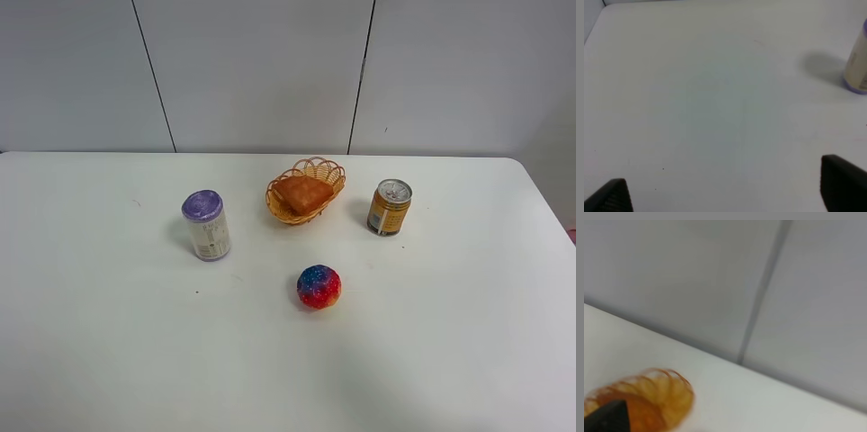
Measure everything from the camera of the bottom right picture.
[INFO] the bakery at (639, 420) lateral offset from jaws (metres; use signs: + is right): -0.156
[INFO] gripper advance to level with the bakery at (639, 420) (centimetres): 31.2
